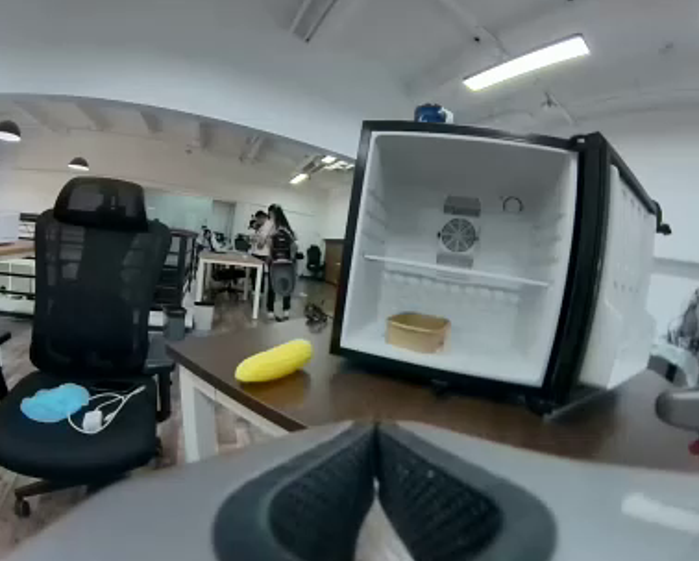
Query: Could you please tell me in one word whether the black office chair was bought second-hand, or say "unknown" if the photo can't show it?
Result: Unknown
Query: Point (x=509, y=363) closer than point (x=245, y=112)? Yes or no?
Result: yes
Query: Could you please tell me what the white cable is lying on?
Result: The white cable is lying on the seat of the black office chair.
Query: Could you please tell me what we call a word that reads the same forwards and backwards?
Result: A palindrome
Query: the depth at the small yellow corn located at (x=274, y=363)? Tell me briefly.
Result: 45cm.
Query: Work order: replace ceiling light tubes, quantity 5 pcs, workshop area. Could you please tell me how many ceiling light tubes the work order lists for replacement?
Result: The work order lists 5 pcs.
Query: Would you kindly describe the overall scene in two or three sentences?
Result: A small open refrigerator stands on a dark tabletop in a bright indoor workspace, with a yellow object nearby and a black office chair to the left. People and more tables can be seen in the background. The dark jaws of a gripper are visible at the bottom of the view.
